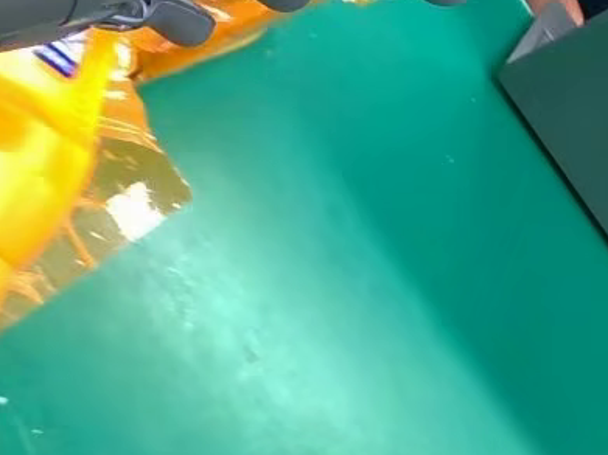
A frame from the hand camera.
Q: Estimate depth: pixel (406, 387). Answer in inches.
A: The depth is 12.0 in.
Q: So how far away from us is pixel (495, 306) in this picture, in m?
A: Around 0.377 m.
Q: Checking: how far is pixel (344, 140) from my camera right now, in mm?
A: I'd estimate 326 mm.
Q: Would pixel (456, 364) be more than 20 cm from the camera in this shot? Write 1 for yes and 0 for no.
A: 1
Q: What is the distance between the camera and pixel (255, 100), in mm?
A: That's 288 mm.
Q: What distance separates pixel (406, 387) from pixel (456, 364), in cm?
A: roughly 4.2 cm
